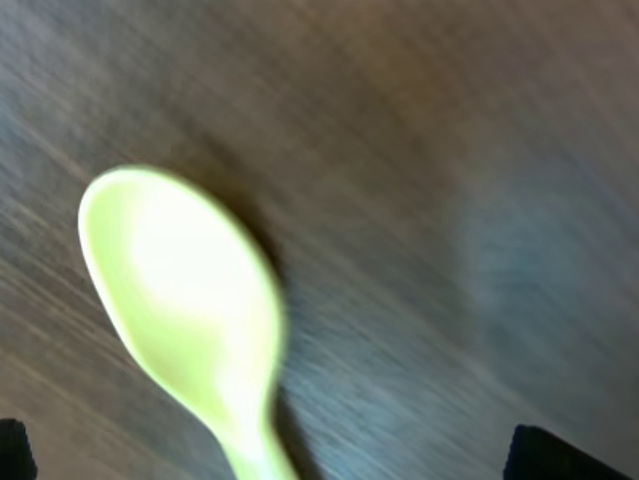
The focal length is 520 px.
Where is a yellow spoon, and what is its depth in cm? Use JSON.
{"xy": [179, 267], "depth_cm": 9.8}
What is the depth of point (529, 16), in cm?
8.3
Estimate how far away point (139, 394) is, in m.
0.117
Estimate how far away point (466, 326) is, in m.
0.106
